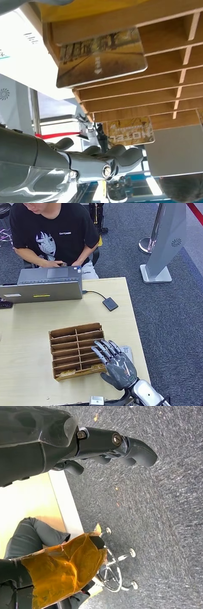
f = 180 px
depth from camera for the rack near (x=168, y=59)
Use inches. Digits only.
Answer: 5.8
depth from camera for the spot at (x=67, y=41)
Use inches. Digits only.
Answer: 4.5
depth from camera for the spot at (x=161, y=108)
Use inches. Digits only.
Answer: 7.9
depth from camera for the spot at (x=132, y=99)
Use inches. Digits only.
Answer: 7.3
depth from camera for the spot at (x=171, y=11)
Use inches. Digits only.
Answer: 4.2
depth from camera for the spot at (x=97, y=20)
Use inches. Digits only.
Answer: 4.6
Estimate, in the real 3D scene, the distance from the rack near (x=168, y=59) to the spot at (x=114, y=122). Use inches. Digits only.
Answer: 3.8
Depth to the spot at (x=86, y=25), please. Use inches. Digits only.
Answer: 4.6
